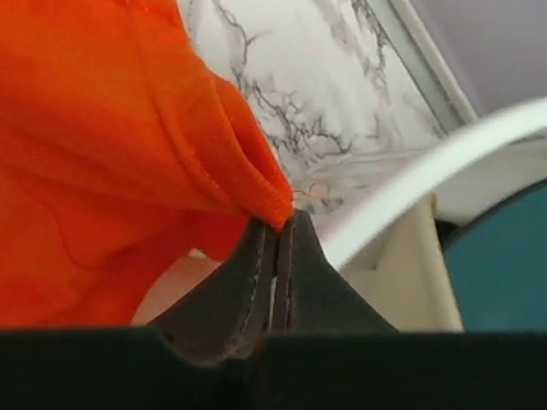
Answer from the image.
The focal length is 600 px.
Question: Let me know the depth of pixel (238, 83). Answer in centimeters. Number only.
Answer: 34.5

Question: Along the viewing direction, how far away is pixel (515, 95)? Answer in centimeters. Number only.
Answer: 40.9

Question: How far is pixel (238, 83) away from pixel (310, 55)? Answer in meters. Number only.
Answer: 0.053

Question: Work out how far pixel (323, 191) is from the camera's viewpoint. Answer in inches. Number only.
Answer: 13.9

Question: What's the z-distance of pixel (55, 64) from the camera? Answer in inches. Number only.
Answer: 5.5

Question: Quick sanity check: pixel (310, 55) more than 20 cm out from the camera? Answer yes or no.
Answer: Yes.

